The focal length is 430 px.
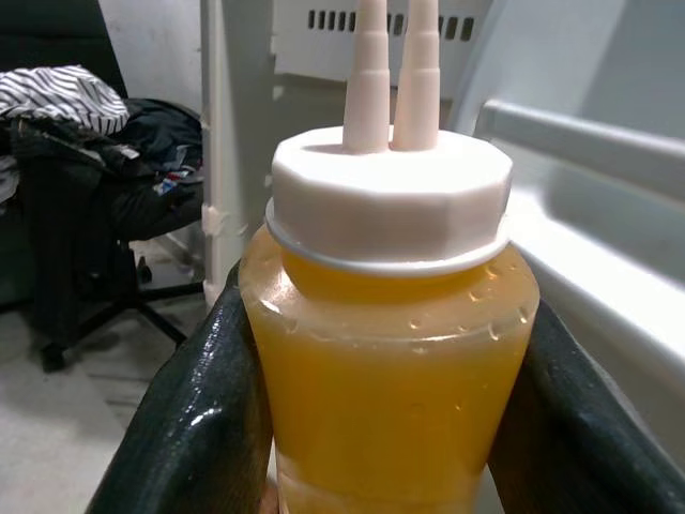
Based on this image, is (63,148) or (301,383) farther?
(63,148)

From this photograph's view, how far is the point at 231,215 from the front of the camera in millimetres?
621

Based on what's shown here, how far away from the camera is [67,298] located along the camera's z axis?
3.282 ft

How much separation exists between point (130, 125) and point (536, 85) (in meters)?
1.177

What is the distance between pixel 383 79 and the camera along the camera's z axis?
0.060 meters

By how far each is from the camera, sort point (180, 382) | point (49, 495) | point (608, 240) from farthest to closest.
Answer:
1. point (49, 495)
2. point (608, 240)
3. point (180, 382)

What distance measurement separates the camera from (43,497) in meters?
0.887

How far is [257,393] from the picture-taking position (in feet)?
0.202

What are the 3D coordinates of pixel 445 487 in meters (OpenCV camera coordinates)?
(0.017, 0.037, 0.067)

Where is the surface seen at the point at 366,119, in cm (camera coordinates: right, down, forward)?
(0.4, -1.9, 6.0)

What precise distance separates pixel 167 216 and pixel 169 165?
0.616ft

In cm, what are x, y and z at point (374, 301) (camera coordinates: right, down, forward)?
(0.5, 0.6, 5.8)

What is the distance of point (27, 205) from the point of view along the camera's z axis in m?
0.955

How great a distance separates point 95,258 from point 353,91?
3.425 ft

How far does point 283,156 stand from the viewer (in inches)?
2.52

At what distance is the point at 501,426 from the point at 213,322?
4.8 cm

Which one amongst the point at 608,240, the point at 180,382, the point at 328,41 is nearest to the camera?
the point at 180,382

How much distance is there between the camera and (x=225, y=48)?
0.518 meters

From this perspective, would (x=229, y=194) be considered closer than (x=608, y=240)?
No

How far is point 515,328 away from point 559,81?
169 mm

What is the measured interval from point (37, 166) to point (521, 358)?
3.600 feet

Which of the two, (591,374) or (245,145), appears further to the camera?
(245,145)

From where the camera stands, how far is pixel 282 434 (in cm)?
6.9
